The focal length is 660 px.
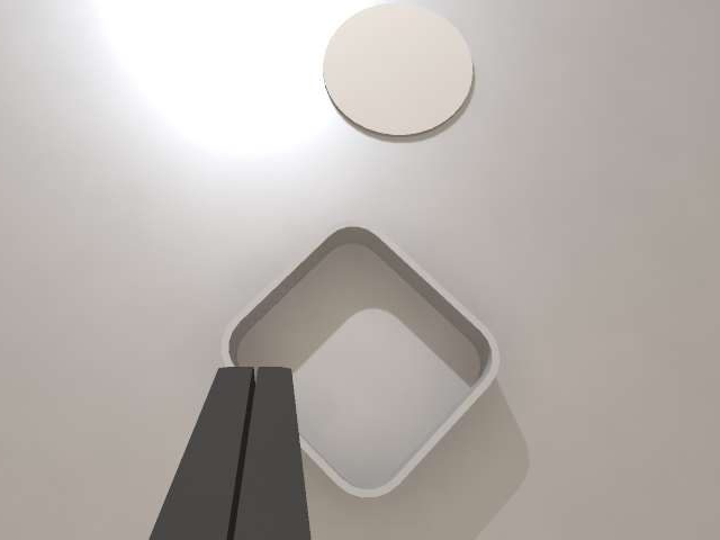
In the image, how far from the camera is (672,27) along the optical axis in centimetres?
47.6

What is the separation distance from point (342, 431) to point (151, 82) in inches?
10.59

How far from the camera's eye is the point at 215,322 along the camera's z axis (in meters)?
0.41

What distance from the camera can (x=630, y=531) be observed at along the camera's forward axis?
1.263ft

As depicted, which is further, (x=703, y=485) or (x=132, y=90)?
(x=132, y=90)

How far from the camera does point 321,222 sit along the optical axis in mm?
429

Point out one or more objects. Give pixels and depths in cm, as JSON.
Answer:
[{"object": "tray", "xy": [366, 354], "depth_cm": 40.4}, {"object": "coaster", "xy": [397, 70], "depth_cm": 45.6}]

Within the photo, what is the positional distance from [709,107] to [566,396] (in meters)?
0.23

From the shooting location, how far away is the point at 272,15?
1.542 feet

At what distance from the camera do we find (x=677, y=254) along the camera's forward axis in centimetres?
43.1

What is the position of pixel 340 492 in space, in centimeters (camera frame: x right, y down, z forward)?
(-1.2, 12.9, 38.5)

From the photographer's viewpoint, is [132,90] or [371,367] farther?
[132,90]

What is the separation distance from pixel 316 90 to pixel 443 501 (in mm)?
278

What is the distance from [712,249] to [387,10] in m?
0.27

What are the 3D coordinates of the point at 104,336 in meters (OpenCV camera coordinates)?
(-0.159, 0.042, 0.405)

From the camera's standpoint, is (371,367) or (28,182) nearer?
(371,367)

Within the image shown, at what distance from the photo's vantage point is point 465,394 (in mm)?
398

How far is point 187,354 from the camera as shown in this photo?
15.88 inches
